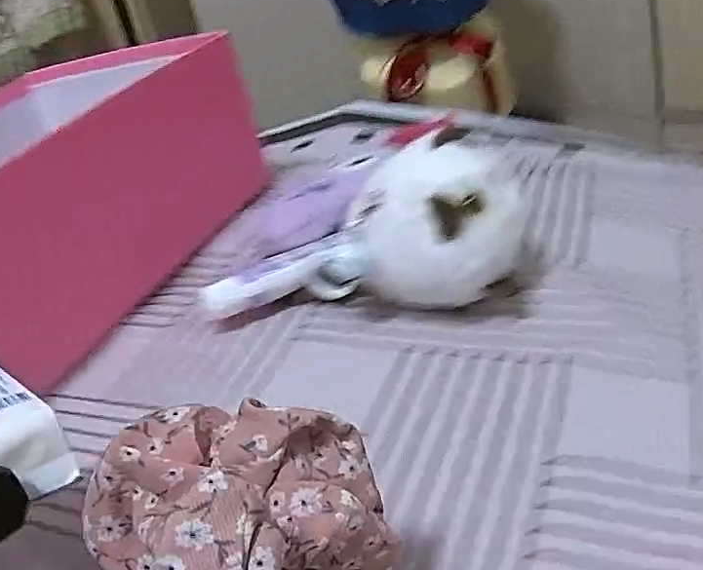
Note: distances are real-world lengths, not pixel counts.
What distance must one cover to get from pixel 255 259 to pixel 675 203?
0.831 feet

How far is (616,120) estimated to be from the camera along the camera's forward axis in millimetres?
1028

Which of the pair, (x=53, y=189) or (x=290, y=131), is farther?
(x=290, y=131)

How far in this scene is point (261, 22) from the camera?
3.632ft

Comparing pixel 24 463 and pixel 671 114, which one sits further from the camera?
pixel 671 114

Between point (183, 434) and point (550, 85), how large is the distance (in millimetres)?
1005

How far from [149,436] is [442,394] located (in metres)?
0.160

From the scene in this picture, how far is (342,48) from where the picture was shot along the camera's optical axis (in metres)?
1.096

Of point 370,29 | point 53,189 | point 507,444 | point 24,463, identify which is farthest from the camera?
point 370,29

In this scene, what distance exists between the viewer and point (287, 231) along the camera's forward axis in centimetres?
38.3

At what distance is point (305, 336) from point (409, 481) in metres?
0.109

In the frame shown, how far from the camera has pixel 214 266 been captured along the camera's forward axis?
417 mm

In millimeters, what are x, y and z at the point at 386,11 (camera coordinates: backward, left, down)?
(-801, -49, -318)

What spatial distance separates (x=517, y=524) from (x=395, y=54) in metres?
0.744

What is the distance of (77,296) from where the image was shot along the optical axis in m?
0.343

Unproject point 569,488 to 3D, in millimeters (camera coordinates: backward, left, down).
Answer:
(-232, -76, 66)

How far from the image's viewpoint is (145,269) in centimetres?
39.0

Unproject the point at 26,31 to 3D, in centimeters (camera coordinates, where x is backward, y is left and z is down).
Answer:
(-115.1, 54.8, -47.6)

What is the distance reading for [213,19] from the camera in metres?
1.121

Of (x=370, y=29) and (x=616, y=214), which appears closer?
(x=616, y=214)

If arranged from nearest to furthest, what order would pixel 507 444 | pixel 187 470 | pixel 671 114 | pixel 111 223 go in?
1. pixel 187 470
2. pixel 507 444
3. pixel 111 223
4. pixel 671 114

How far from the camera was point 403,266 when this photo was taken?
12.41 inches
